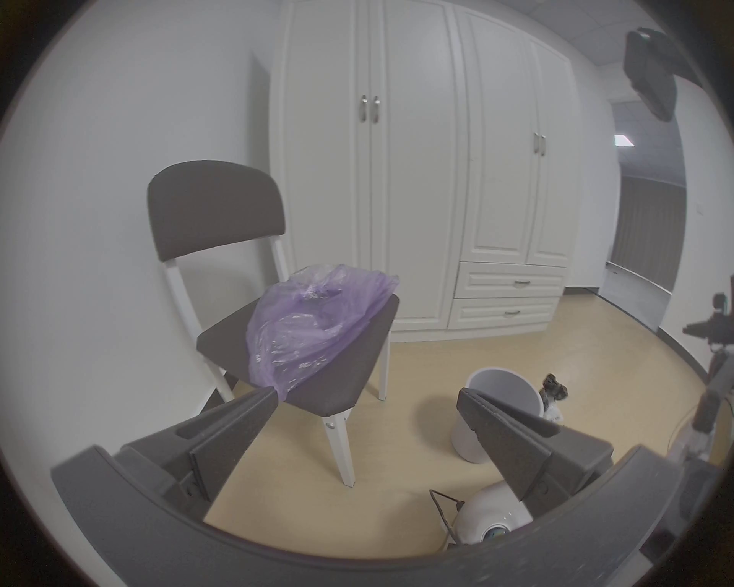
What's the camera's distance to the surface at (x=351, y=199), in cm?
72.0 cm

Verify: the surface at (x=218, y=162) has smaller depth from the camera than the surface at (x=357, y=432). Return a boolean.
True

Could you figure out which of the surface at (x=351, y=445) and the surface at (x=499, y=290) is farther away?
The surface at (x=499, y=290)

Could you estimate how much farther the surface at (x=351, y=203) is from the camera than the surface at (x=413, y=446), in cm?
20.3 cm

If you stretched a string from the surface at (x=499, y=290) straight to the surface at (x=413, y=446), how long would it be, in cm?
82.0 cm

